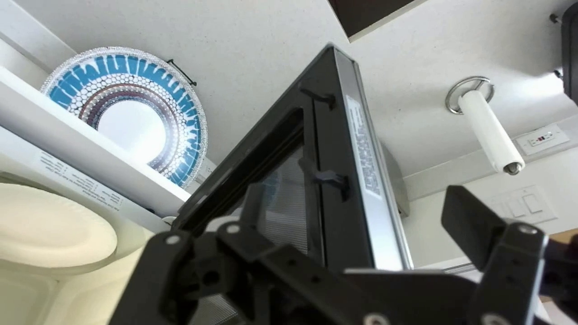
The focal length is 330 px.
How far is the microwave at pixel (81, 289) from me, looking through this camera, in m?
Approximately 0.598m.
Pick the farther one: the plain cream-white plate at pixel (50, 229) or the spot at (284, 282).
The plain cream-white plate at pixel (50, 229).
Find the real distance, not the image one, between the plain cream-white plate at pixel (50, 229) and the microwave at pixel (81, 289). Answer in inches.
Approximately 7.3in.
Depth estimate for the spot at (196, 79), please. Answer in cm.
Approximately 95.6cm.
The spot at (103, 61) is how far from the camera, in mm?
Approximately 796mm.
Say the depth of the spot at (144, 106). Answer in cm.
Approximately 88.1cm.
